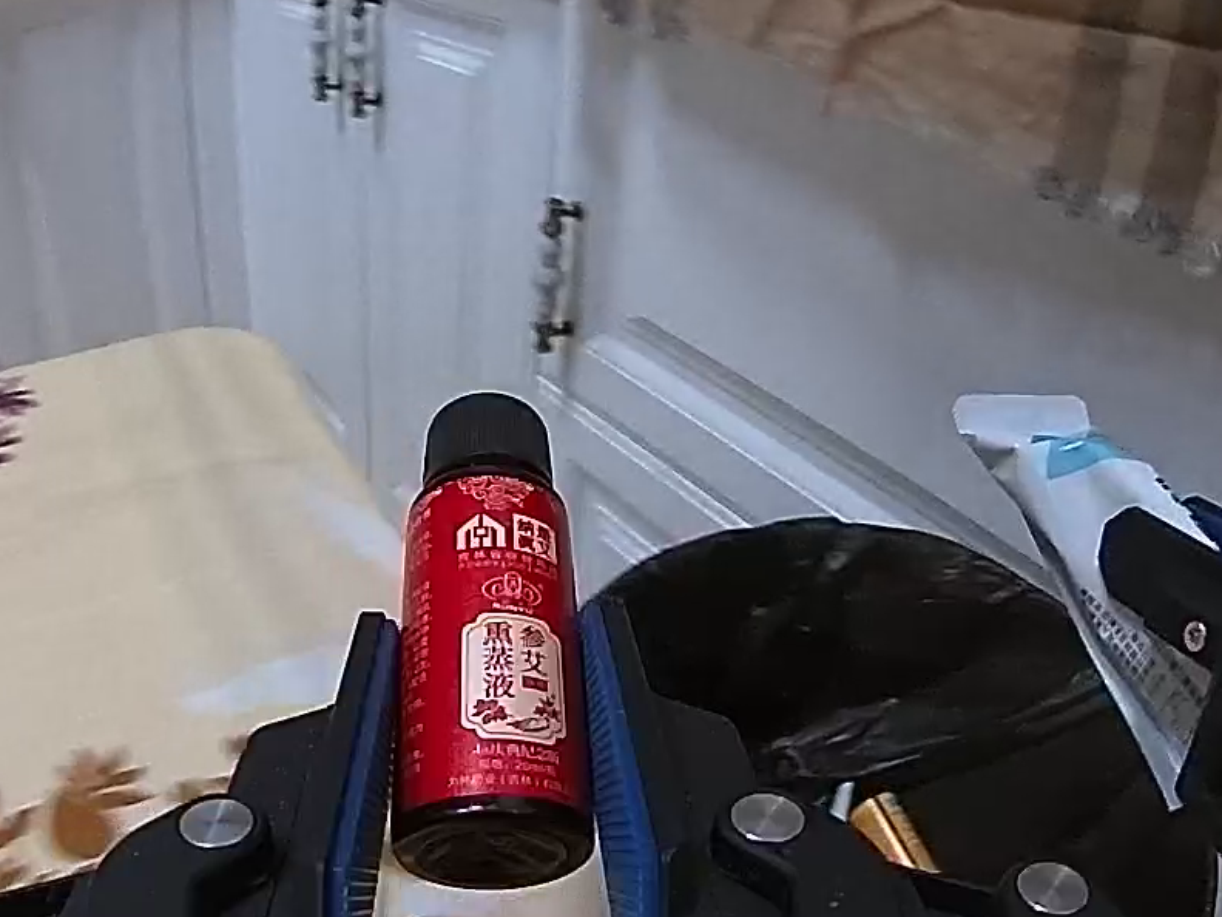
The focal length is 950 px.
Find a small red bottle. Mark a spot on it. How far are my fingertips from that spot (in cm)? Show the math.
Where the fingertips would meet: pixel (486, 652), depth: about 13.1 cm
Small red bottle: pixel (488, 809), depth: about 9.4 cm
Forward = object depth - fingertip depth = 9.4 - 13.1 = -3.7 cm
Right of the fingertips: about 0.0 cm
Down from the fingertips: about 0.8 cm
Distance = sqrt(forward^2 + right^2 + down^2) = sqrt((-3.7)^2 + 0.0^2 + 0.8^2) = 3.8 cm
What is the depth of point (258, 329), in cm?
123.8
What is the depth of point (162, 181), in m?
1.074
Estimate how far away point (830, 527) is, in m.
0.387
